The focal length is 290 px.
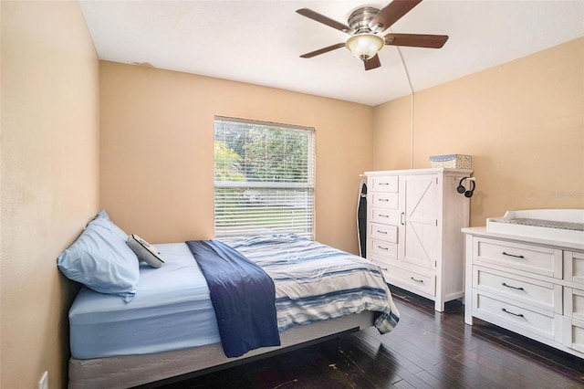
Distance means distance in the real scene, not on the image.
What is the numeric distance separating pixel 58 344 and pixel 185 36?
7.87ft

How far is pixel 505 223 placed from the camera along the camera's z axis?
2566 mm

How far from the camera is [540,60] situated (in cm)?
272

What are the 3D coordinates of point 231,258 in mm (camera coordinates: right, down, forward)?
(-508, 539, 2430)

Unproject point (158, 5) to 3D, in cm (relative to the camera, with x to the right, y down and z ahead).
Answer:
(-97, -137, 210)

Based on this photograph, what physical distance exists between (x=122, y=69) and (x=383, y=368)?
12.1 ft

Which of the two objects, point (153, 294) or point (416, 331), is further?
point (416, 331)

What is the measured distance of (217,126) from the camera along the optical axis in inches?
139

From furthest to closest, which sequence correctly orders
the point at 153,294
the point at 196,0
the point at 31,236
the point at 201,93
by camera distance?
1. the point at 201,93
2. the point at 196,0
3. the point at 153,294
4. the point at 31,236

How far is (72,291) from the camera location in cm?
184

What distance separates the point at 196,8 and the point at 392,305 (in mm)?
2727

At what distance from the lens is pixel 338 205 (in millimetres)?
4285

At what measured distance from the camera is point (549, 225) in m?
2.35

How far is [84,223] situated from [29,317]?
1219 millimetres

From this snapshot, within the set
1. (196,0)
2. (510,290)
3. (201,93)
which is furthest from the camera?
(201,93)

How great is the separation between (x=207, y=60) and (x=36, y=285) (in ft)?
8.26

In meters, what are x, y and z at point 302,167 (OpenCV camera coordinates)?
(0.15, -0.38, 4.07)

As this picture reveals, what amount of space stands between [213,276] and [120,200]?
1.76m

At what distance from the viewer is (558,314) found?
215cm

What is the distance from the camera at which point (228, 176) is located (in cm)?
358

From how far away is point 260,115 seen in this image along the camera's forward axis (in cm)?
371

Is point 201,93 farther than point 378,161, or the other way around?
point 378,161
